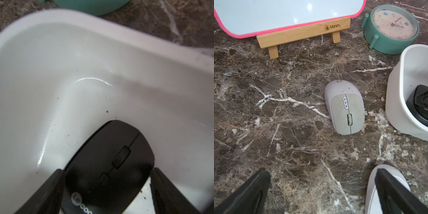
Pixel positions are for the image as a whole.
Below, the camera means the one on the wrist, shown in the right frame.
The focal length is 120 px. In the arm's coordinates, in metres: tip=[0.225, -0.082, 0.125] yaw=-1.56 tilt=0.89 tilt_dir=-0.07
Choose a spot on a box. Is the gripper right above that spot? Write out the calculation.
Box: pixel (396, 103)
Where the gripper would land: (315, 169)
Gap right in the picture ≈ 0.127 m
Gap up in the picture ≈ 0.091 m
Picture right, in the arm's axes = (cos(yaw), sin(yaw)) = (cos(-1.56), sin(-1.56)) = (0.011, -1.000)
Picture up, in the arm's axes = (-sin(yaw), cos(yaw)) = (1.000, 0.011)
Move = gap right * picture right + gap up * picture up = 0.127 * (0.011, -1.000) + 0.091 * (1.000, 0.011) = (0.092, -0.126) m
Goal = tip + move = (0.225, -0.082) + (0.092, -0.126) = (0.317, -0.208) m
Distance to move = sqrt(0.092^2 + (-0.126)^2) = 0.156 m
Lined up (within 0.02 m)? 0.156 >= 0.02, so no
